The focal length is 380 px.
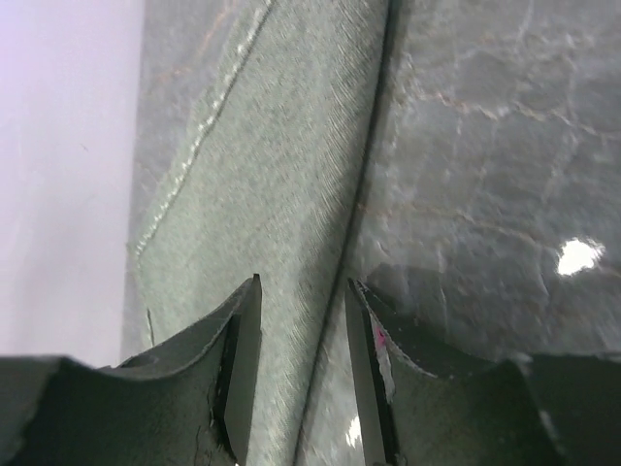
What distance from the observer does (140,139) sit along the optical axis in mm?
425

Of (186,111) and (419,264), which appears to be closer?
(419,264)

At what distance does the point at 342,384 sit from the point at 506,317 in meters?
0.080

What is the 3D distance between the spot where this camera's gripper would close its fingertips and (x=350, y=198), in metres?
0.039

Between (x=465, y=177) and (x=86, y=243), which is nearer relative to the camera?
(x=465, y=177)

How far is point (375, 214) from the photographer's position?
14.3 cm

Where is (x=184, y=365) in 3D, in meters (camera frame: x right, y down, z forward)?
(-0.022, 0.024, 0.068)

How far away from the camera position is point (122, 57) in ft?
1.538

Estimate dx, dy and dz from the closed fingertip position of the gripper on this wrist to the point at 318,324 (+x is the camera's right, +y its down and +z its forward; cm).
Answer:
(0.6, 1.8, 1.3)

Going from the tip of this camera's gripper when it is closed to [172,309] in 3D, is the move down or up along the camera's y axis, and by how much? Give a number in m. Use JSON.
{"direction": "down", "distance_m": 0.047}

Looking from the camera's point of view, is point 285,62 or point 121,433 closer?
point 121,433

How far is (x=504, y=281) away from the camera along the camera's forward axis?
0.345ft

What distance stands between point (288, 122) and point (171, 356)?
139mm

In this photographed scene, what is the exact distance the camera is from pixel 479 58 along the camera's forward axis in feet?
0.358

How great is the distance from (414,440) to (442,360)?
0.015 m

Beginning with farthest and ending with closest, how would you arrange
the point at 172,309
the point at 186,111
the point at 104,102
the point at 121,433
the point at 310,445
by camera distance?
the point at 104,102
the point at 172,309
the point at 186,111
the point at 310,445
the point at 121,433

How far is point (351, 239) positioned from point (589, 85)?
0.090m

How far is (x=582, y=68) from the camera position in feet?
0.292

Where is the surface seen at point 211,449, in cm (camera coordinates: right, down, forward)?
(-1.8, 4.1, 7.1)

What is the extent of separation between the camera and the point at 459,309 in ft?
0.381

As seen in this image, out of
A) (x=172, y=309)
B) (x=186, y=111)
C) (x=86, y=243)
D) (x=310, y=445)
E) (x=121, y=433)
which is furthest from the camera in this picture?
(x=86, y=243)

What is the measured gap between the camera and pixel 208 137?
0.267 metres

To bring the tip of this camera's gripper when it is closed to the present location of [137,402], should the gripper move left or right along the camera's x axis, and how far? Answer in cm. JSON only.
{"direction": "left", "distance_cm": 1.9}

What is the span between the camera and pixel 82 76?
45.5cm

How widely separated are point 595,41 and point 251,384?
12.8cm

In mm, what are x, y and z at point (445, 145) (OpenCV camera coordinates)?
(43, -28, 119)

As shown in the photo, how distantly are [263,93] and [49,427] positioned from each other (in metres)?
0.198
